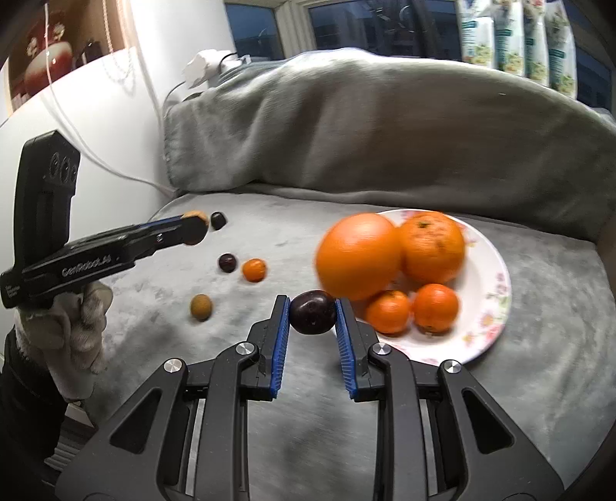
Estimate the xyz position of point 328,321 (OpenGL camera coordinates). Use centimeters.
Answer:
(0.9, -4.1, -11.8)

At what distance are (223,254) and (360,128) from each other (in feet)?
0.74

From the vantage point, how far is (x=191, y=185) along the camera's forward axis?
1.431ft

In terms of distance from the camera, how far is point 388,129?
24.3 centimetres

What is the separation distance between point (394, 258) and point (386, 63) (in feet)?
0.71

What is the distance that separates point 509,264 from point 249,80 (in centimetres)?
41.1

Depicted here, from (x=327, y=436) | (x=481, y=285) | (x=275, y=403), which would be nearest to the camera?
(x=327, y=436)

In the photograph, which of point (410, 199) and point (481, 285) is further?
point (410, 199)

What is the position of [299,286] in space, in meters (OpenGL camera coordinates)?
(-0.011, -0.045, -0.242)

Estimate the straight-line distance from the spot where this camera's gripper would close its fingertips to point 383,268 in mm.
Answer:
63

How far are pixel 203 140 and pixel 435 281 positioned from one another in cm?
41.8

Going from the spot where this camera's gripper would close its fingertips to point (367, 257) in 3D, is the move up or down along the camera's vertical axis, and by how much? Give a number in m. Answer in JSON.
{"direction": "up", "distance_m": 0.027}

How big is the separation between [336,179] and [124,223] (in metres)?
0.42

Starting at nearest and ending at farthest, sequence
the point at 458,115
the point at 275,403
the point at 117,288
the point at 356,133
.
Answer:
the point at 275,403 < the point at 458,115 < the point at 356,133 < the point at 117,288

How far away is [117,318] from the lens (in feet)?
0.80

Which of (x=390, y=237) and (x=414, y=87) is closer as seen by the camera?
(x=390, y=237)

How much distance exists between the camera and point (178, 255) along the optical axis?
322 millimetres

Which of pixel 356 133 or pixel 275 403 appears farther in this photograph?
pixel 356 133

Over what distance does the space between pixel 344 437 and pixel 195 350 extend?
0.16 m

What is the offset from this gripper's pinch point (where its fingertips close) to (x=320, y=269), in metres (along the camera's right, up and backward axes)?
(0.007, 0.017, -0.047)

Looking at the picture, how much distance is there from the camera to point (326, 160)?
31.4 cm

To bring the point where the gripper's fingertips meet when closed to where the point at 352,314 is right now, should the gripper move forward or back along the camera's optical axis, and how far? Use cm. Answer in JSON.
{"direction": "back", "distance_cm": 2.6}

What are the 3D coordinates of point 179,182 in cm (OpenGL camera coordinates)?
(-26.8, 12.4, -42.5)

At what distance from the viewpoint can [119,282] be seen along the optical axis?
0.30 metres

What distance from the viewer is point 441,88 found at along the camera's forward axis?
0.18m

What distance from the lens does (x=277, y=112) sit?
28.0cm

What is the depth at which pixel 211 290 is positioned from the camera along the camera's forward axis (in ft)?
0.85
